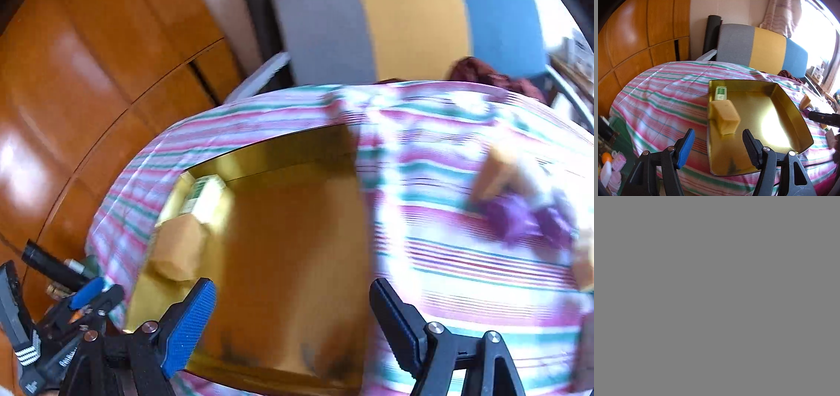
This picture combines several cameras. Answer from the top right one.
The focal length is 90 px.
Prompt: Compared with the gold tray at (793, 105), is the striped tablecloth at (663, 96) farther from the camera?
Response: Yes.

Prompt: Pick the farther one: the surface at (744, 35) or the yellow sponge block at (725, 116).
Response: The surface at (744, 35).

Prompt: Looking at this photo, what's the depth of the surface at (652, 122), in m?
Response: 0.227m.

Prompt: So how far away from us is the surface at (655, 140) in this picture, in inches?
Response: 7.5in.

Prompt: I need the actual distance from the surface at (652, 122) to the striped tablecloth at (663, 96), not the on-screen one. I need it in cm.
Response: 12.1cm.

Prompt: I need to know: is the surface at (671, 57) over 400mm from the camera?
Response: Yes.

